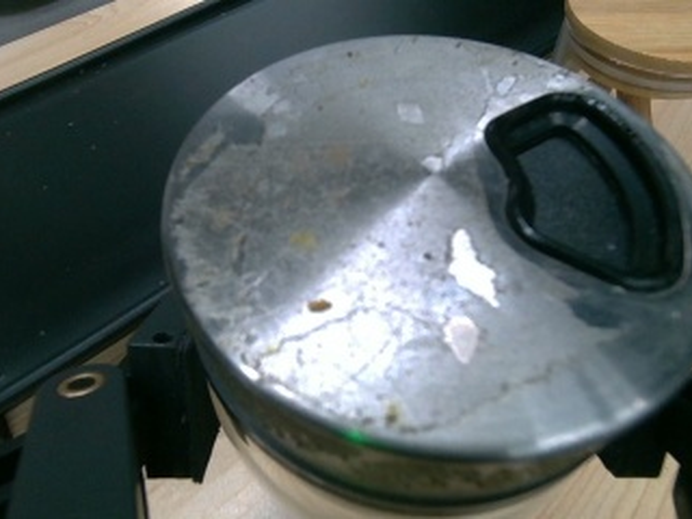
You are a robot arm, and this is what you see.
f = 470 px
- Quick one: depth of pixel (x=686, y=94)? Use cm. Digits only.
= 14.4
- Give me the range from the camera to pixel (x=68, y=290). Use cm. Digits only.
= 18.3
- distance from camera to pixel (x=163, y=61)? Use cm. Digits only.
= 27.5
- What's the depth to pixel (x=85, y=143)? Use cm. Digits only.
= 23.4
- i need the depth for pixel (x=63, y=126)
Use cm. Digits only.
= 24.2
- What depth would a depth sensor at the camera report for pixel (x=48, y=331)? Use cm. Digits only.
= 17.3
